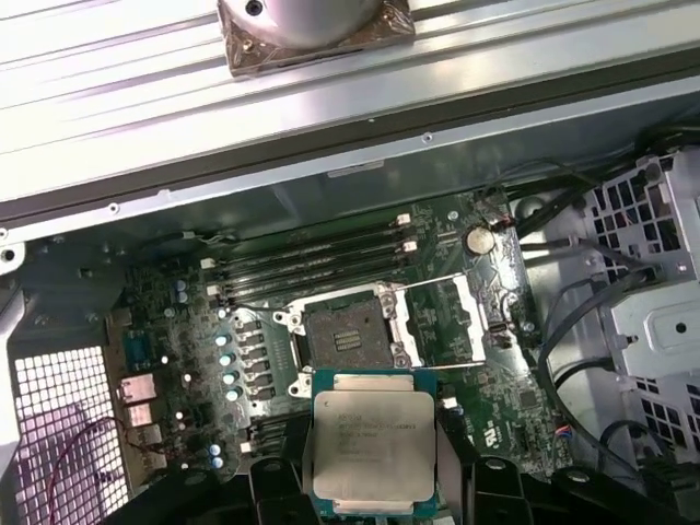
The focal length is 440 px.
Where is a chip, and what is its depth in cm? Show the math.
Pixel: (348, 338)
Edge pixels: (310, 347), (386, 332)
Size in pixels = sqrt((386 - 310)^2 + (347 - 332)^2) = 77 px
Physical size ≈ 5.8 cm
Distance from the camera = focal length * physical size / size in pixels = 440 * 5.8 / 77 = 33.1 cm
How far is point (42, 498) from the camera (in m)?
0.217
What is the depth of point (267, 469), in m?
0.111
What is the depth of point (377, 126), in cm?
18.5
